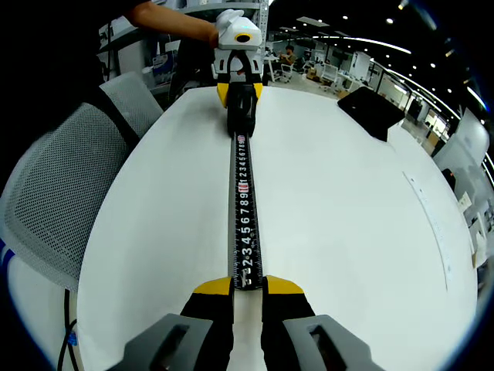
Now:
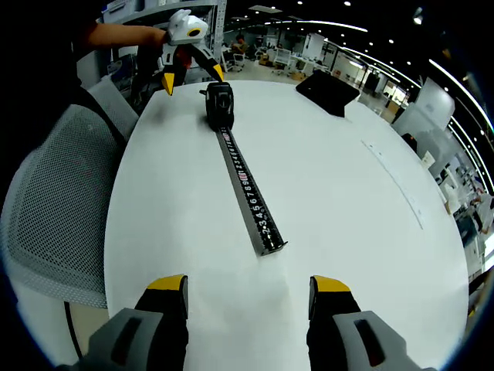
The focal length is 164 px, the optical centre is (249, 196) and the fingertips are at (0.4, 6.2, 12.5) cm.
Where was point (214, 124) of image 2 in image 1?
[231, 128]
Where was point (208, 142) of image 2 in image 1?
[220, 146]
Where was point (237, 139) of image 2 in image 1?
[253, 147]
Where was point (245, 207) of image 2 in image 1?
[232, 226]
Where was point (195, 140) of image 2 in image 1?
[209, 143]
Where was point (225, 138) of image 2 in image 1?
[238, 141]
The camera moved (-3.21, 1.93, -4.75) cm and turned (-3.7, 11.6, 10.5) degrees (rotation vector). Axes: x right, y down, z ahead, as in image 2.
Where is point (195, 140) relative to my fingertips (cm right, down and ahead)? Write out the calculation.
Same point in image 1: (209, 143)
Lens distortion: small
Without the rotation = (209, 143) rotated by (3.7, -11.6, -10.5) degrees = (159, 139)
Shift in x = 159 - 195 = -36 px
Pixels from centre = 159 - 249 = -90 px
Depth = (focal length * move right - pixels from centre * move ahead) / shift = (164 * (-3.21) - (-90) * (-4.75)) / (-36) = (-526.44 - 427.5) / (-36) = -953.94 / (-36) = 26.5 cm
Right of the camera ≈ -9.4 cm
Down from the camera ≈ -9.8 cm
From the fingertips = (right, down, depth) - fingertips = (-9.4, -9.8, 26.5) - (0.4, 6.2, 12.5) = (-9.8, -16.0, 14.0) cm
Between the fingers? no
